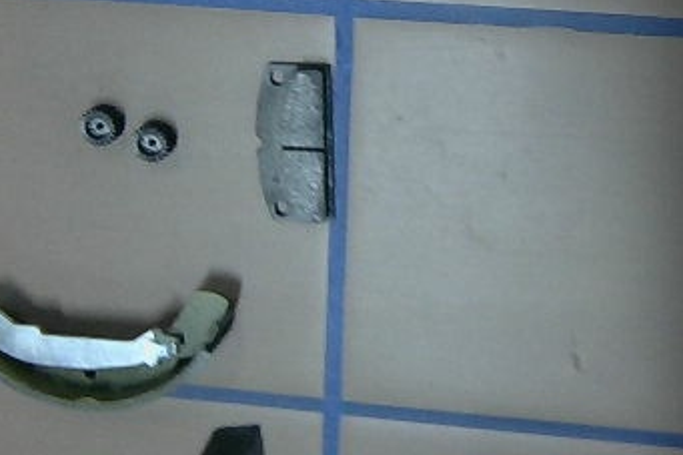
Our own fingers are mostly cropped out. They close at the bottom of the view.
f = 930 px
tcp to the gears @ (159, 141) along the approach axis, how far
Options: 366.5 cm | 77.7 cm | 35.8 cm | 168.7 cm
35.8 cm
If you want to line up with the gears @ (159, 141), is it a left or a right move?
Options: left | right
left
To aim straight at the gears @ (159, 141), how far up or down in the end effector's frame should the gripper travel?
Up by 0.1 cm
